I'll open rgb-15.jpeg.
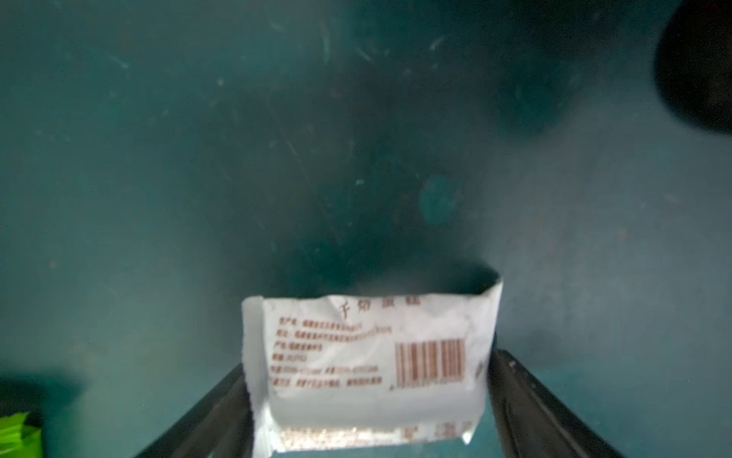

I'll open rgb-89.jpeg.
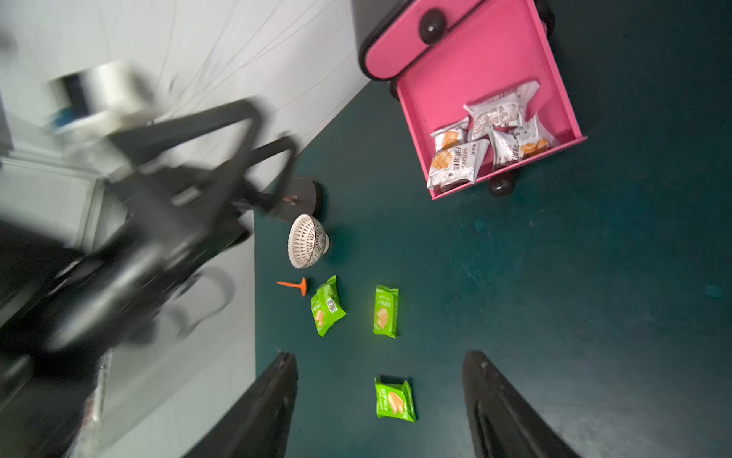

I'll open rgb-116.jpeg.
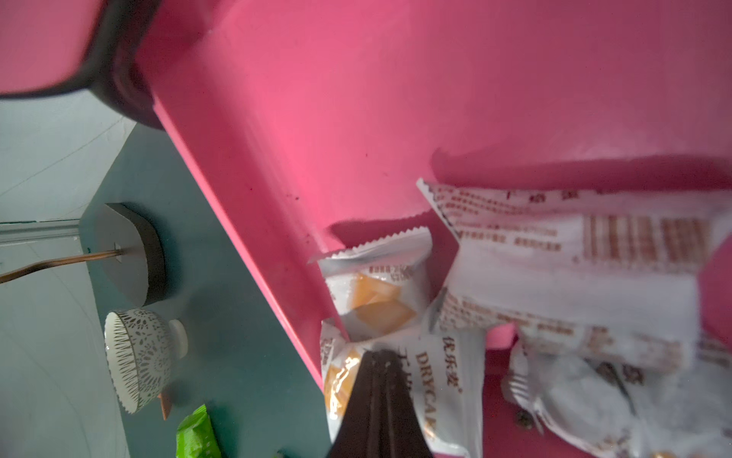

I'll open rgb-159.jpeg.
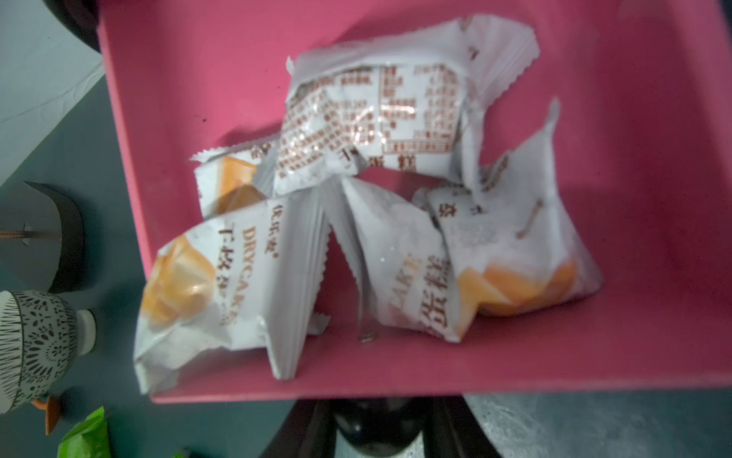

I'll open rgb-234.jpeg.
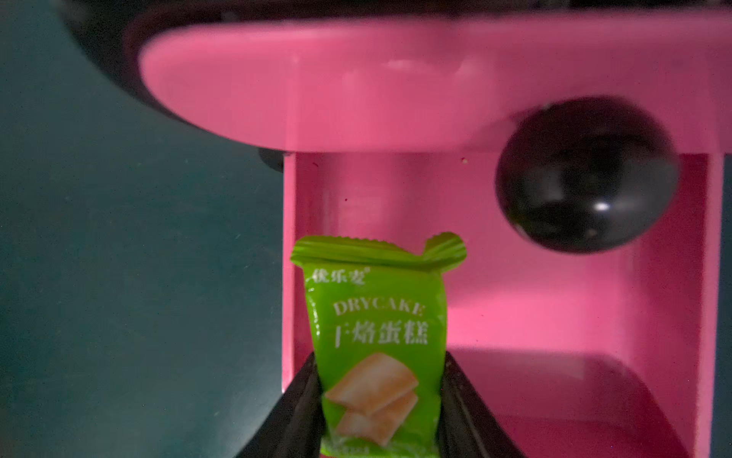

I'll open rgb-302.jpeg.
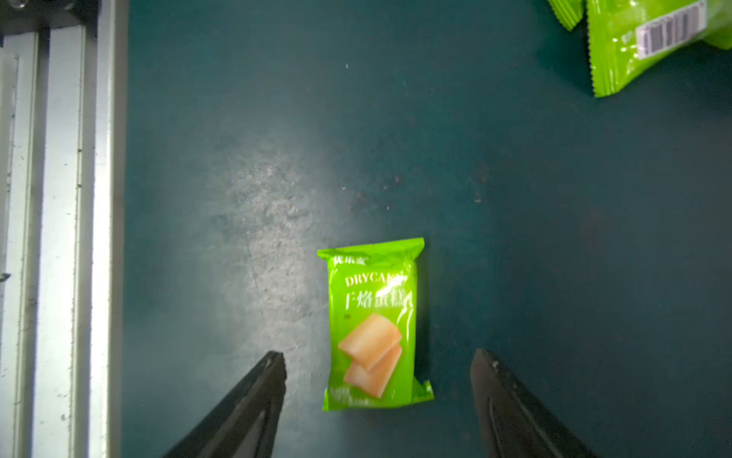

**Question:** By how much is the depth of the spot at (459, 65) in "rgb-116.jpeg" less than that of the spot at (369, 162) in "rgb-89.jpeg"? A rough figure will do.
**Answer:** 455 mm

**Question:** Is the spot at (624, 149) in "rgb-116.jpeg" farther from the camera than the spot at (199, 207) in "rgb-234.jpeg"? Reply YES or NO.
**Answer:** NO

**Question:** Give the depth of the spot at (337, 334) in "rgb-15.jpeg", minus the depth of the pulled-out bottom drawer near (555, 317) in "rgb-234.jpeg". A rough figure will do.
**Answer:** -57 mm

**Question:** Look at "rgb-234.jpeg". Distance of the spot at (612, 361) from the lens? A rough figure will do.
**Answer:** About 135 mm

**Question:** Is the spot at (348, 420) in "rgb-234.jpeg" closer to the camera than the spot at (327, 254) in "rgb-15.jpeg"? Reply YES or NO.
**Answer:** YES

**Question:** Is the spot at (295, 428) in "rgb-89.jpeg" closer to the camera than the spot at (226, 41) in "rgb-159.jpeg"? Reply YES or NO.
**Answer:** NO

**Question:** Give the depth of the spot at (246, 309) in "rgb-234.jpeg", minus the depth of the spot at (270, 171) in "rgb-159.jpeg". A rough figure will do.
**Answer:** 64 mm

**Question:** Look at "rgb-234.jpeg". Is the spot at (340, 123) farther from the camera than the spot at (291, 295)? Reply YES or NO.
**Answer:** NO

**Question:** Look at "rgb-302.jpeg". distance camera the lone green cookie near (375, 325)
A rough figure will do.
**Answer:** About 118 mm

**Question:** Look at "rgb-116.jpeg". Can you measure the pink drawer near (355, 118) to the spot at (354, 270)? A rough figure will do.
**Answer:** About 54 mm

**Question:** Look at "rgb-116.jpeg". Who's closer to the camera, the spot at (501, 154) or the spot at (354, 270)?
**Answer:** The spot at (501, 154)

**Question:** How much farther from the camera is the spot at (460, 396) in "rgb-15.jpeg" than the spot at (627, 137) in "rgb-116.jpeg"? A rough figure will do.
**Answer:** 21 mm

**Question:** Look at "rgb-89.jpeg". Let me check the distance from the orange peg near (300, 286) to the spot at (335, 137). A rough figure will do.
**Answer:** About 346 mm

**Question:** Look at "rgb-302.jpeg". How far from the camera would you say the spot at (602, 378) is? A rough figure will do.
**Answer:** About 134 mm

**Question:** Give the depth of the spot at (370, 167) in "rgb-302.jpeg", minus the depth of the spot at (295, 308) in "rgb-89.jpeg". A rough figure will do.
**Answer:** -477 mm

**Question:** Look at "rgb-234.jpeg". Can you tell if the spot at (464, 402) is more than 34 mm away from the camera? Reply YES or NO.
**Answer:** YES

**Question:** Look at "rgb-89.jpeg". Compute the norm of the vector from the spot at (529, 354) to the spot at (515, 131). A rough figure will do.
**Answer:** About 239 mm

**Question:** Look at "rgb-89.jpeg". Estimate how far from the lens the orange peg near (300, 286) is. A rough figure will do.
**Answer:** About 621 mm

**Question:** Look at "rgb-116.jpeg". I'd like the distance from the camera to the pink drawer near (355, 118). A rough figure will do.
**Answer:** About 94 mm

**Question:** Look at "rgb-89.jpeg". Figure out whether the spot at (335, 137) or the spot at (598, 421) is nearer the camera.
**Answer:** The spot at (598, 421)

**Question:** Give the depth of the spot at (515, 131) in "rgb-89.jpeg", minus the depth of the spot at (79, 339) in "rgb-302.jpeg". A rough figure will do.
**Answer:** 153 mm

